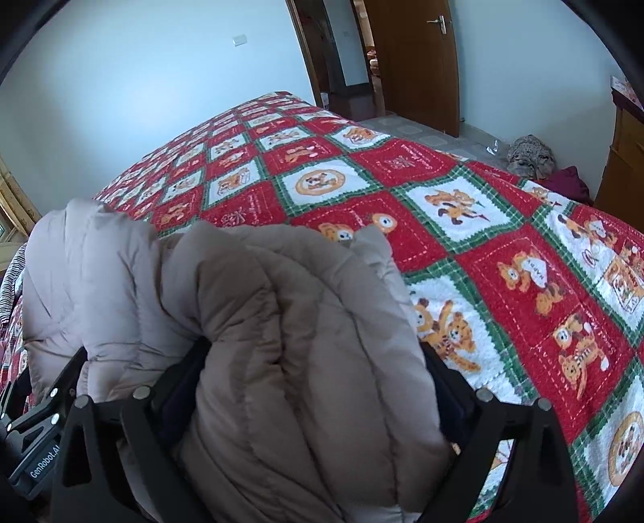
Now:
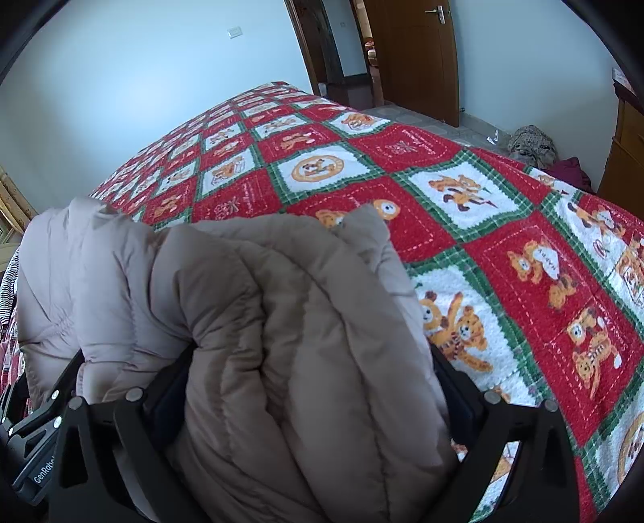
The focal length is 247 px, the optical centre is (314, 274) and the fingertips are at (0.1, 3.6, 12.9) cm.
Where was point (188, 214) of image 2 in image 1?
[196, 223]
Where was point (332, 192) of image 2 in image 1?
[334, 206]
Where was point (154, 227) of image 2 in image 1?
[161, 234]
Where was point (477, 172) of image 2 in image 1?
[471, 187]
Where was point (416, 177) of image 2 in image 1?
[413, 192]
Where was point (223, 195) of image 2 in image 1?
[230, 205]
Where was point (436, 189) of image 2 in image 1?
[431, 203]
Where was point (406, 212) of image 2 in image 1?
[403, 225]
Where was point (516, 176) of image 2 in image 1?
[509, 190]
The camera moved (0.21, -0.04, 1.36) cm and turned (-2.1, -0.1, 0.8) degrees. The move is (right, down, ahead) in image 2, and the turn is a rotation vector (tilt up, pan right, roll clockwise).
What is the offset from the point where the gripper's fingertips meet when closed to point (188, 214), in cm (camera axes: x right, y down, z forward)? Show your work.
In image 1: (196, 223)
Lens distortion: too large to triangulate
Depth ≈ 25.1 cm
Right of the camera ≈ -14.5 cm
Down from the camera ≈ -6.9 cm
Offset = (right, down, depth) - fingertips = (-14.5, -6.9, 25.1) - (0.1, 3.6, 12.9) = (-14.6, -10.5, 12.2) cm
Would closing now pinch that exact spot? no
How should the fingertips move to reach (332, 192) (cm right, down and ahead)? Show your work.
In image 1: (334, 206)
Lens distortion: small
With the camera's turn undone = (334, 206) rotated by (2.1, 0.1, -0.8) degrees = (334, 196)
Parallax in y = 196 - 192 = 4 px, too small to triangulate
Depth ≈ 20.0 cm
Right of the camera ≈ 1.5 cm
Down from the camera ≈ -6.9 cm
Offset = (right, down, depth) - fingertips = (1.5, -6.9, 20.0) - (0.1, 3.6, 12.9) = (1.4, -10.5, 7.1) cm
Would closing now pinch that exact spot? no
